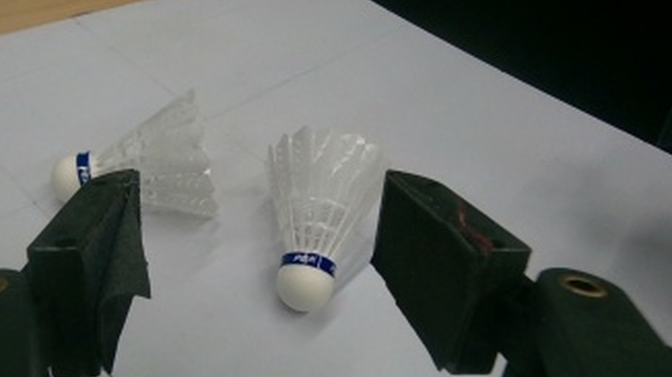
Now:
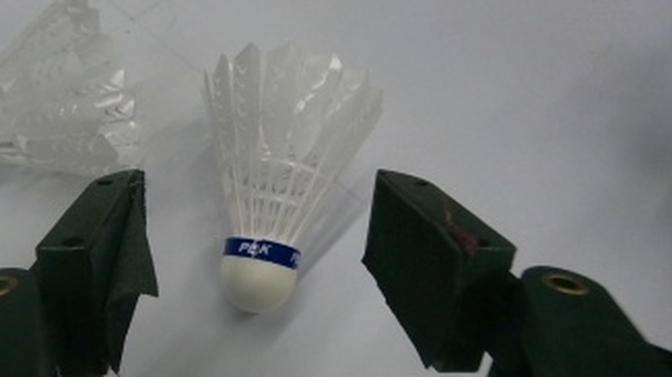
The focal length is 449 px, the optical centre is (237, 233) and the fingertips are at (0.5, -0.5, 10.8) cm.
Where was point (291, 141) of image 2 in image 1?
[331, 187]
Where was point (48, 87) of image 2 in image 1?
[175, 143]
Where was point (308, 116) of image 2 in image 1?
[343, 172]
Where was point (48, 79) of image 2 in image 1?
[176, 138]
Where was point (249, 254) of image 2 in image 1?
[302, 262]
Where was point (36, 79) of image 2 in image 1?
[168, 138]
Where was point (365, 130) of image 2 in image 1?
[380, 186]
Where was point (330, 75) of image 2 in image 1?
[357, 147]
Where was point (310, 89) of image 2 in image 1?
[344, 155]
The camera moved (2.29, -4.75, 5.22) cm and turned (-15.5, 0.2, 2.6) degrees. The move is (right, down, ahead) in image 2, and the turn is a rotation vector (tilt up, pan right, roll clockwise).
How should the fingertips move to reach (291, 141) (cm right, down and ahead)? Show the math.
Match in image 1: (331, 187)
Lens distortion: small
Corrected for the turn = (331, 187) rotated by (15.5, -0.2, -2.6) degrees = (331, 53)
Parallax in y = 53 − 141 = -88 px
Pixels from centre = 53 − 233 = -180 px
Depth = (focal length × move down − pixels from centre × move ahead) / parallax = (449 × (-4.75) − (-180) × 5.22) / (-88) = (-2132.75 − (-939.6)) / (-88) = -1193.15 / (-88) = 13.6 cm
Right of the camera = (x − centre x) × depth / focal length = (291 − 237) × 13.6 / 449 = 1.6 cm
Down from the camera = (y − centre y) × depth / focal length = (141 − 233) × 13.6 / 449 = -2.8 cm
From the fingertips = (right, down, depth) − fingertips = (1.6, -2.8, 13.6) − (0.5, -0.5, 10.8) = (1.1, -2.3, 2.8) cm
Would the fingertips close on that exact spot? no
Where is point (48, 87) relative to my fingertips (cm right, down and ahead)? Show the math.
Match in image 1: (175, 143)
Lens distortion: small
Corrected for the turn = (175, 143) rotated by (15.5, -0.2, -2.6) degrees = (160, 9)
Parallax in x = 160 − 48 = 112 px
Pixels from centre = 160 − 237 = -77 px
Depth = (focal length × move right − pixels from centre × move ahead) / parallax = (449 × 2.29 − (-77) × 5.22) / 112 = (1028.21 − (-401.94)) / 112 = 1430.15 / 112 = 12.8 cm
Right of the camera = (x − centre x) × depth / focal length = (48 − 237) × 12.8 / 449 = -5.4 cm
Down from the camera = (y − centre y) × depth / focal length = (87 − 233) × 12.8 / 449 = -4.2 cm
From the fingertips = (right, down, depth) − fingertips = (-5.4, -4.2, 12.8) − (0.5, -0.5, 10.8) = (-5.9, -3.7, 2.0) cm
Would the fingertips close on that exact spot? no
